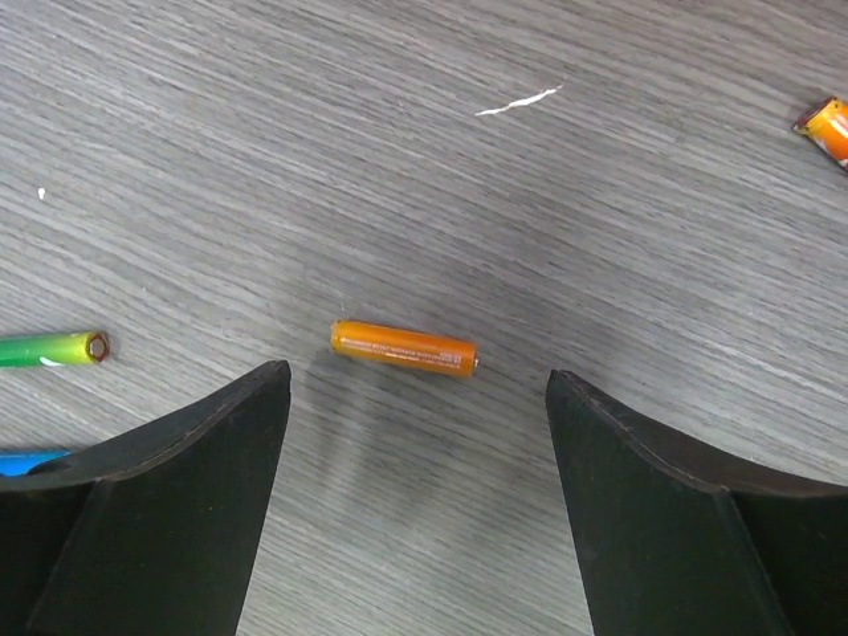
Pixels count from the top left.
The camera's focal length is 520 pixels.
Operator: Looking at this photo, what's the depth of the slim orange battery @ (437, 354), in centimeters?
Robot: Maybe 14.9 centimeters.
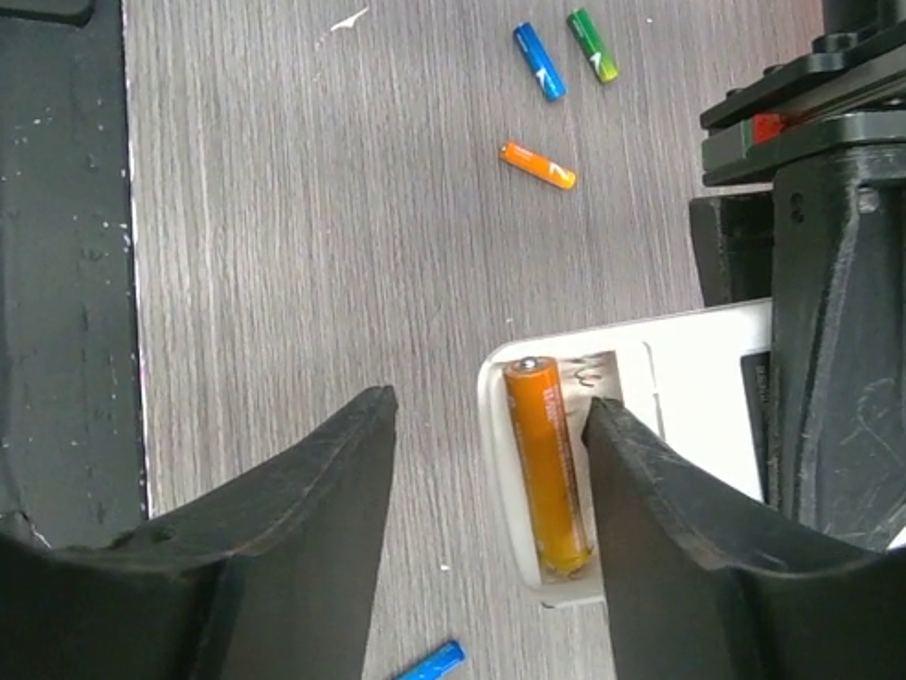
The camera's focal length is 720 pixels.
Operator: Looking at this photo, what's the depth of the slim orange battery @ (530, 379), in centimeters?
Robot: Maybe 13.0 centimeters.
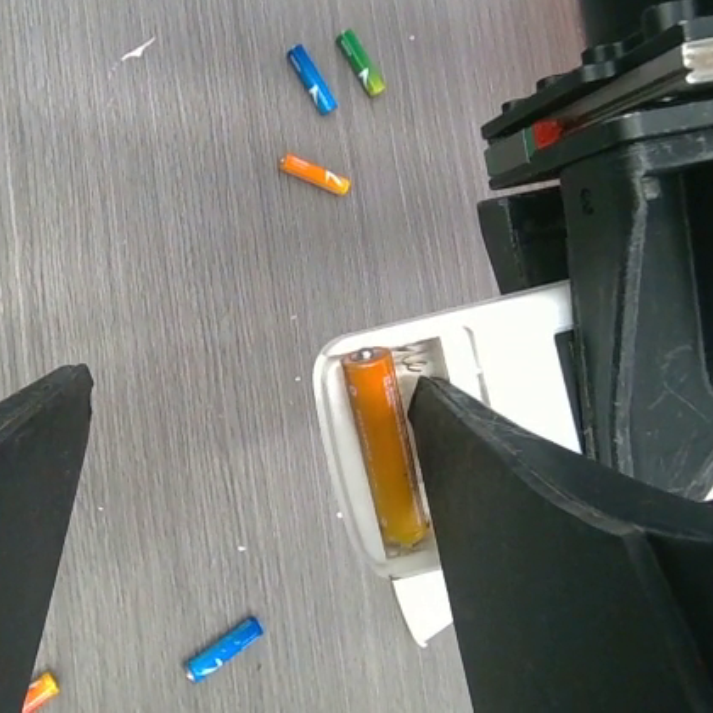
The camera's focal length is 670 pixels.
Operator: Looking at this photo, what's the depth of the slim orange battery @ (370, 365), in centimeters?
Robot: Maybe 13.7 centimeters.
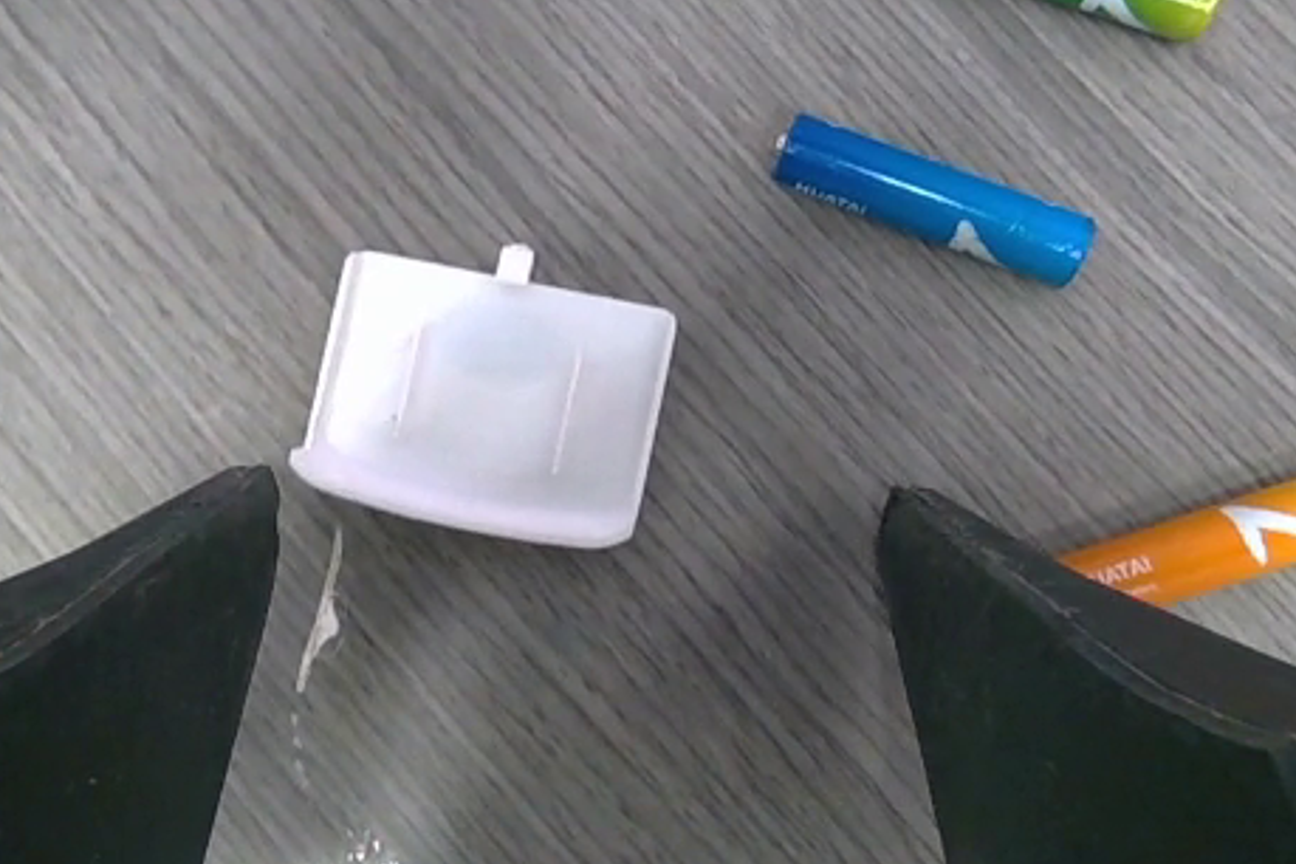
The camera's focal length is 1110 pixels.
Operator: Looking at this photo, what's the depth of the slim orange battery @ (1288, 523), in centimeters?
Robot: Maybe 13.9 centimeters.
